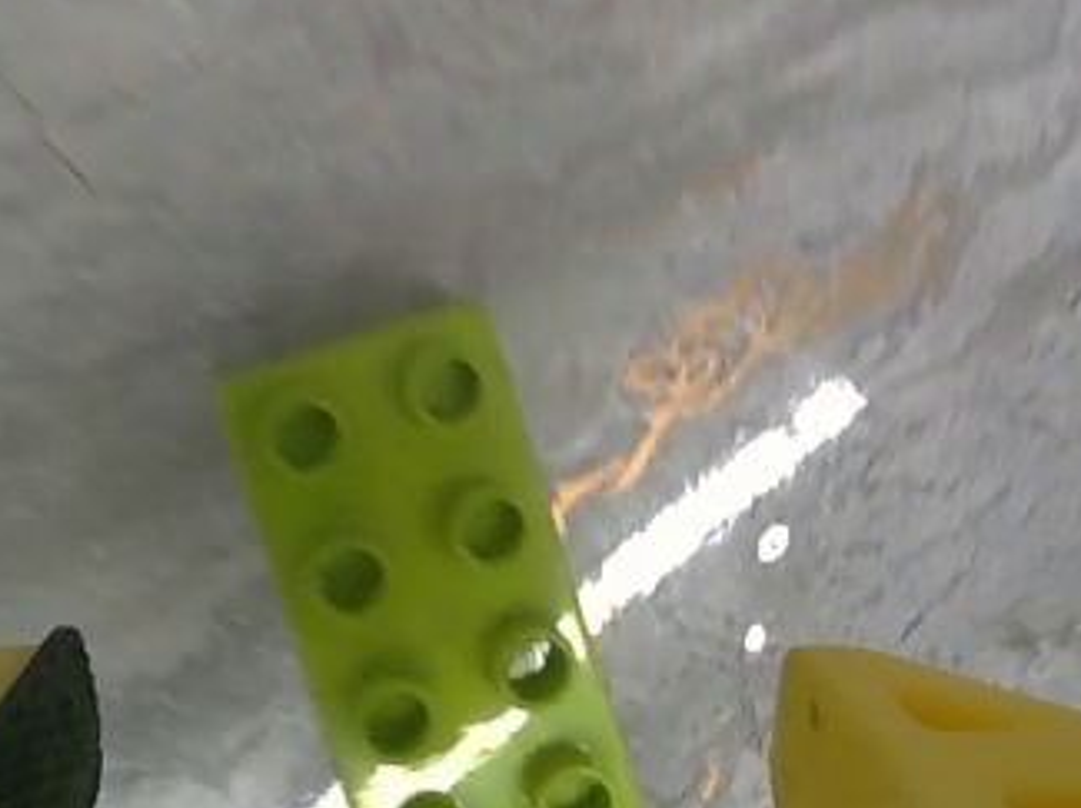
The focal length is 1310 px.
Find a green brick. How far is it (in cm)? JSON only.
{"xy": [384, 457], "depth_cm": 14.3}
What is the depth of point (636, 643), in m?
0.17
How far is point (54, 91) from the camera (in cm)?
15.7
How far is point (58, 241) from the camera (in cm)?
15.7
